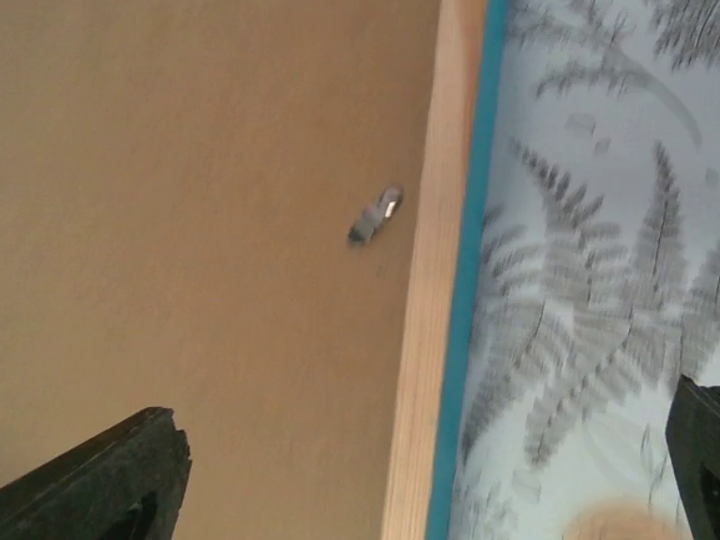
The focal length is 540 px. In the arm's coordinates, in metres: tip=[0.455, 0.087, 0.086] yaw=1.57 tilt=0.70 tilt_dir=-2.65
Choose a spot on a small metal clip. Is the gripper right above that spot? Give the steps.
Small metal clip: at (380, 210)
Where the gripper would land: (521, 391)
Error right in the image ≈ -0.047 m
Error up in the image ≈ 0.061 m
Image right, in the arm's axes = (cos(yaw), sin(yaw)) = (cos(1.57), sin(1.57)) = (0.001, 1.000)
Image up, in the arm's axes = (-sin(yaw), cos(yaw)) = (-1.000, 0.001)
Move = error right * image right + error up * image up = -0.047 * (0.001, 1.000) + 0.061 * (-1.000, 0.001) = (-0.061, -0.047) m
Target = tip + move = (0.455, 0.087) + (-0.061, -0.047) = (0.394, 0.040) m
Length of the move = sqrt((-0.061)^2 + (-0.047)^2) = 0.077 m
Lined up (within 0.02 m)? 0.077 >= 0.02, so no
